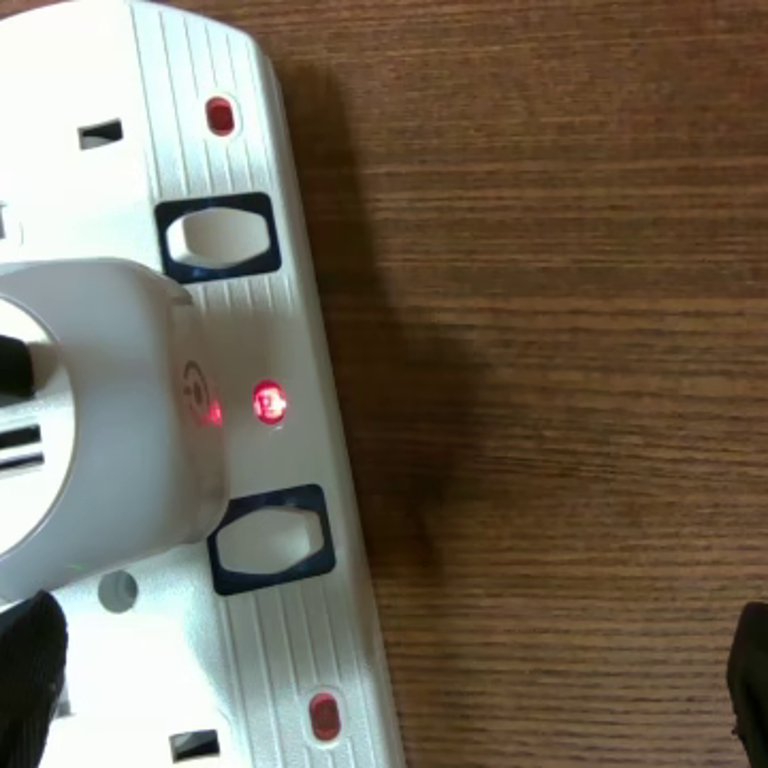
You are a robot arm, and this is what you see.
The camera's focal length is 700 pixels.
end effector to the small red light at (x=269, y=397) axial: 3.6 centimeters
L/R offset from the fingertips to the small red light at (x=269, y=397): 2.2 centimeters to the left
Wrist camera up/down from the gripper axis toward the small red light at (x=269, y=397): Up
